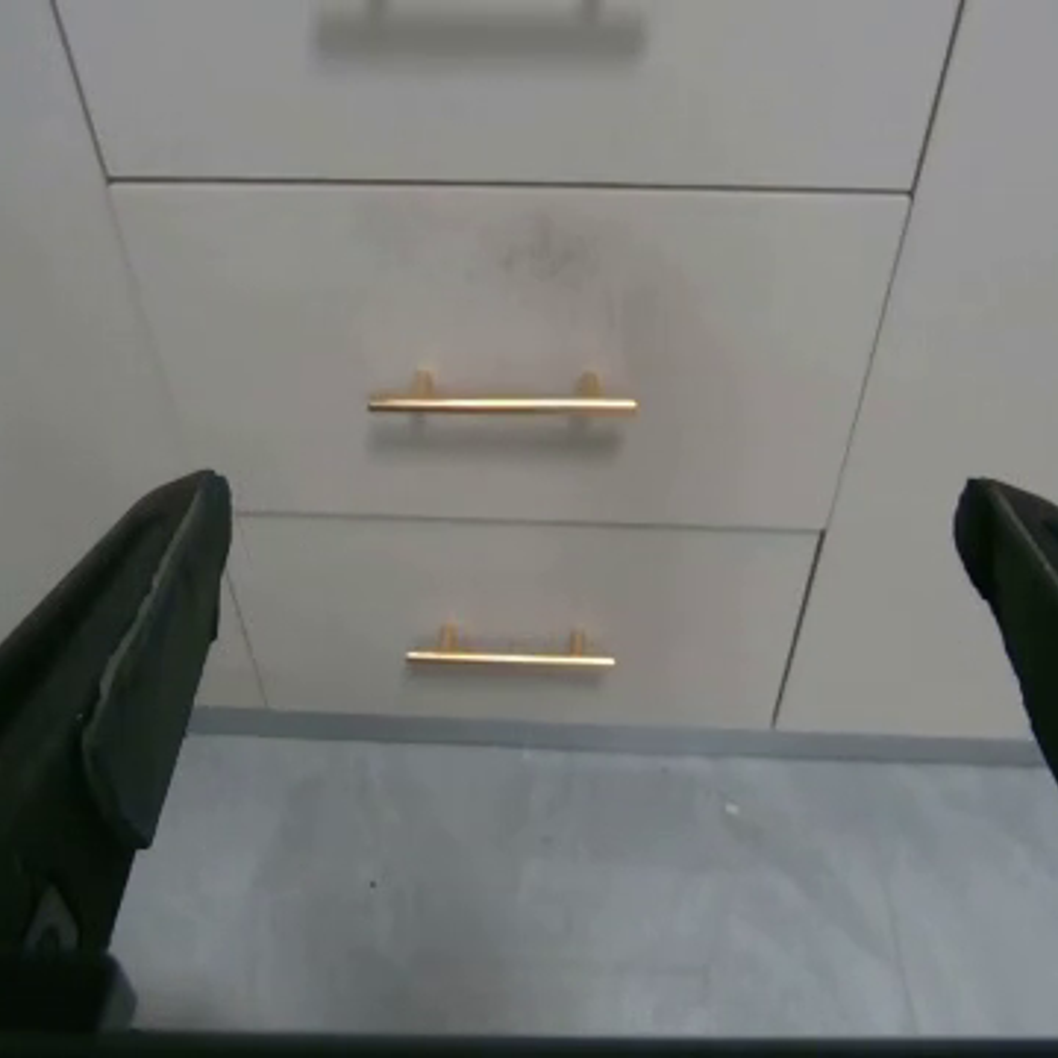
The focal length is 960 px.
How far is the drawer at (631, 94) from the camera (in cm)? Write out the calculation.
Actual size ≈ 37.7 cm
Edges: (86, 94), (933, 94)
Size in pixels = 933 - 86 = 847 px
Depth = focal length × actual size / size in pixels = 960 × 37.7 / 847 = 42.7 cm
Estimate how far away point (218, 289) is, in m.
0.499
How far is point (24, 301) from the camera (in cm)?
51.7
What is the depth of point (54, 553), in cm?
65.4
